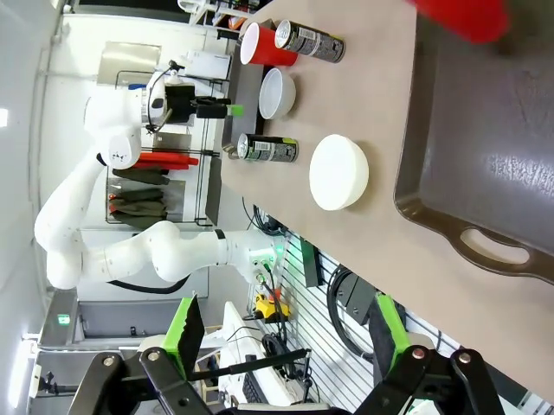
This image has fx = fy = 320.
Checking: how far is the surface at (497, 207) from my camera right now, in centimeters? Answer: Roughly 27.5 centimeters.
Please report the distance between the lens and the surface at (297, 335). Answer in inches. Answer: About 33.8 inches.
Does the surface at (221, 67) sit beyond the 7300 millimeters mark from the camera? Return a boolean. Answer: False
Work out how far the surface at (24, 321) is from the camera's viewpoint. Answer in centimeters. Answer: It's roughly 275.4 centimeters from the lens.
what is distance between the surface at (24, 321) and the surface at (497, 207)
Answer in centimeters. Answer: About 418.8 centimeters apart.
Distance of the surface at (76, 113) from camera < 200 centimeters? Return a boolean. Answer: False
